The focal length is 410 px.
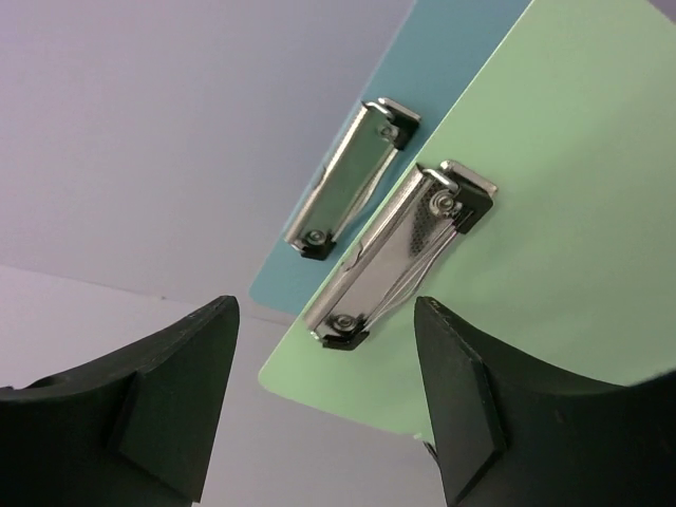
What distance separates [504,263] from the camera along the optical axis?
15.6 cm

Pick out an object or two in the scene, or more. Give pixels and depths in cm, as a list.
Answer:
- green clipboard [549, 202]: 14.2 cm
- blue clipboard [444, 53]: 16.0 cm

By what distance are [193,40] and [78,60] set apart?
0.07 metres

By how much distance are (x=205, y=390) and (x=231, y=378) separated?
10.67 inches

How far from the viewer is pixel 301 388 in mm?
196

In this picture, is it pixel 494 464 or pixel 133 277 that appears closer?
pixel 494 464

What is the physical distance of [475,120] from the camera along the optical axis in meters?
0.13

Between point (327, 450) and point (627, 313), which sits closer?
point (627, 313)

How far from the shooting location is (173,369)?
94 millimetres

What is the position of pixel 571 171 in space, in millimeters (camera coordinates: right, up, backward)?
(77, 29, -136)

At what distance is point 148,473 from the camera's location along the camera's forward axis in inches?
3.23

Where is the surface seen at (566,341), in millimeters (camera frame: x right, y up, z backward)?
(93, -34, -169)

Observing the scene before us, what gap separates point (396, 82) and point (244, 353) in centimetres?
29.4

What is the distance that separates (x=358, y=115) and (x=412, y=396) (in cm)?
13.1

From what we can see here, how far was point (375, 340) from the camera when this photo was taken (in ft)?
0.58

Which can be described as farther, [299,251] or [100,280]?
[100,280]

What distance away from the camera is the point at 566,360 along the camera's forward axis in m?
0.17

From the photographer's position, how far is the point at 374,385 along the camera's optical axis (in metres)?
0.19
